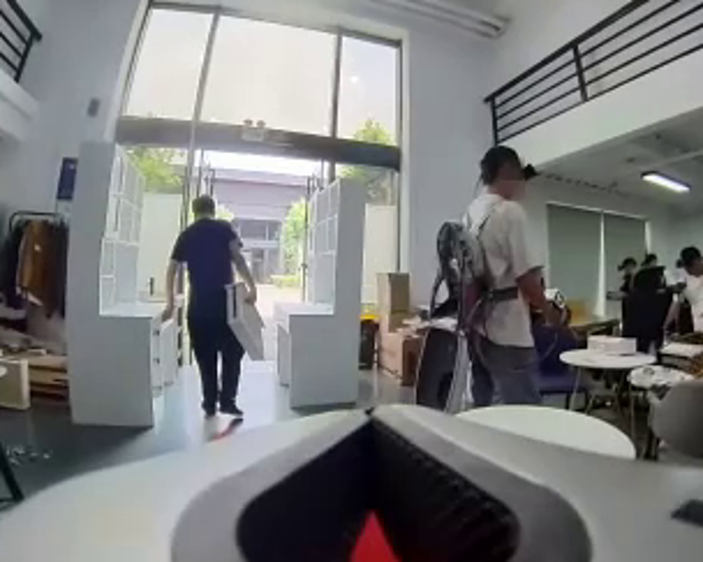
> For this image, is the surface at <359, 257> less than 400 cm away from the camera?
yes
> How far is the surface at <533, 5> from me, looking through this camera? Reply in plain English.
276 cm, roughly.
> Need the farther of the surface at <549, 132> and the surface at <345, 241> from the camera. Reply in plain English.
The surface at <549, 132> is the more distant one.
> Tell me the distance from the viewpoint to the surface at <68, 21>. Reply in plain English.
It's about 216 cm away.
> Estimate the camera's range to the surface at <246, 54>. Reply in plain English.
The surface at <246, 54> sits about 294 cm away.
> 500 cm — is the surface at <40, 341> closer than that to the camera?
yes
> Measure the straight-line distance from the surface at <40, 341> to the surface at <68, 21>. Reply in plain English.
Somewhere around 286 cm.
> Calculate the distance from the surface at <359, 257> to the surface at <533, 5>. Reply in plain English.
My estimate is 329 cm.
